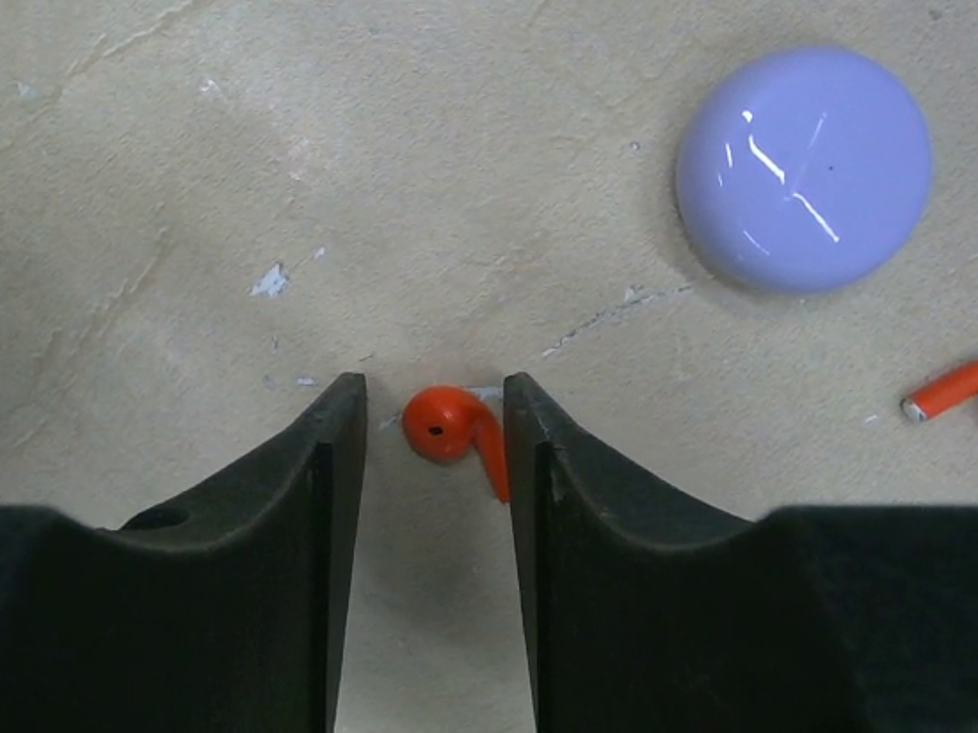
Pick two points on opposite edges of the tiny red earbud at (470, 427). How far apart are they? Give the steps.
Actual size ≈ 1.4 cm
Endpoints: (451, 462), (484, 405)
Size in pixels = √((484 − 451)² + (462 − 405)²) = 66 px
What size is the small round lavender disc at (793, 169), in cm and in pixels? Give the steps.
Actual size ≈ 4.9 cm
Endpoints: (676, 169), (930, 169)
Size in pixels = 930 − 676 = 254 px
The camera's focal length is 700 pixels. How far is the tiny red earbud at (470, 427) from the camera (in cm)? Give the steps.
Depth = focal length × actual size ÷ size in pixels = 700 × 1.4 ÷ 66 = 14.8 cm
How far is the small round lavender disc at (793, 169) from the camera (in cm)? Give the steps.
Depth = focal length × actual size ÷ size in pixels = 700 × 4.9 ÷ 254 = 13.5 cm
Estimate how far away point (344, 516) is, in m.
0.117
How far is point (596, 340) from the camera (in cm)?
15.5
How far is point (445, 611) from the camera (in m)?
0.160
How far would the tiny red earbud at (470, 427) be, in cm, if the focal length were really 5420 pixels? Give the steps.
Depth = focal length × actual size ÷ size in pixels = 5420 × 1.4 ÷ 66 = 115.0 cm
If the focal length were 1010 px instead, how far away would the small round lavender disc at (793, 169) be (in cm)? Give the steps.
Depth = focal length × actual size ÷ size in pixels = 1010 × 4.9 ÷ 254 = 19.5 cm
